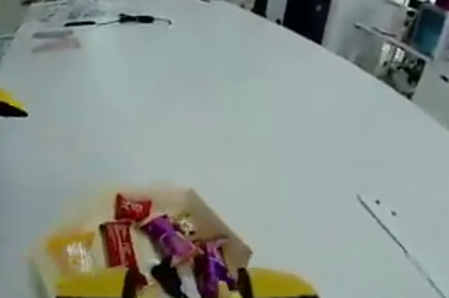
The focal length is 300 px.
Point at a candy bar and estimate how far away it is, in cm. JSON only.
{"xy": [171, 245], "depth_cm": 29.4}
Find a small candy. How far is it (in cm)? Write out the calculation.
Location: (129, 209)
Edge pixels: (114, 206), (150, 211)
Span in pixels = √((150 − 114)² + (211 − 206)²) = 36 px
Actual span ≈ 4.2 cm
Distance = focal length × actual span / span in pixels = 300 × 4.2 / 36 = 35.0 cm
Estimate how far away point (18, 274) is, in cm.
26.3
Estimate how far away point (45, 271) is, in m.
0.249
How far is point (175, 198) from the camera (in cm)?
35.9
